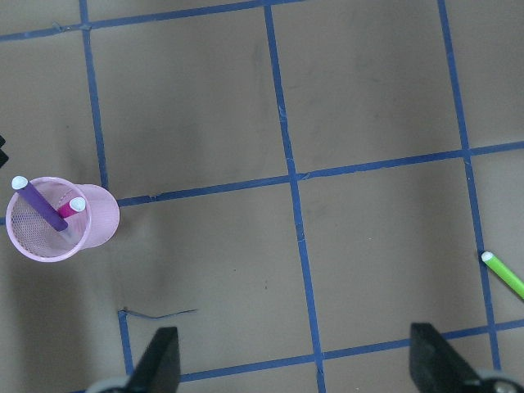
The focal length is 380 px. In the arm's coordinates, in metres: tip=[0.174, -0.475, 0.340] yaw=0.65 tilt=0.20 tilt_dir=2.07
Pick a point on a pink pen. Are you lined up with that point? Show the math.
Pink pen: pixel (70, 208)
Going straight down, the gripper lands at: (267, 262)
Gap right in the image ≈ -0.210 m
Gap up in the image ≈ 0.071 m
Image right, in the arm's axes = (cos(yaw), sin(yaw)) = (cos(0.65), sin(0.65)) = (0.796, 0.605)
Image up, in the arm's axes = (-sin(yaw), cos(yaw)) = (-0.605, 0.796)
Move = gap right · image right + gap up · image up = -0.210 · (0.796, 0.605) + 0.071 · (-0.605, 0.796) = (-0.210, -0.071) m
Goal = tip + move = (0.174, -0.475) + (-0.210, -0.071) = (-0.036, -0.546) m
Length of the move = √((-0.210)² + (-0.071)²) = 0.222 m
Lined up (within 0.02 m)? 0.222 ≥ 0.02, so no
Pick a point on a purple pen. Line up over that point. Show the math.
Purple pen: pixel (40, 205)
Going straight down, the gripper lands at: (267, 262)
Gap right in the image ≈ -0.233 m
Gap up in the image ≈ 0.074 m
Image right, in the arm's axes = (cos(yaw), sin(yaw)) = (cos(0.65), sin(0.65)) = (0.796, 0.605)
Image up, in the arm's axes = (-sin(yaw), cos(yaw)) = (-0.605, 0.796)
Move = gap right · image right + gap up · image up = -0.233 · (0.796, 0.605) + 0.074 · (-0.605, 0.796) = (-0.230, -0.082) m
Goal = tip + move = (0.174, -0.475) + (-0.230, -0.082) = (-0.056, -0.557) m
Length of the move = √((-0.230)² + (-0.082)²) = 0.244 m
Lined up before moving (within 0.02 m)? 0.244 ≥ 0.02, so no
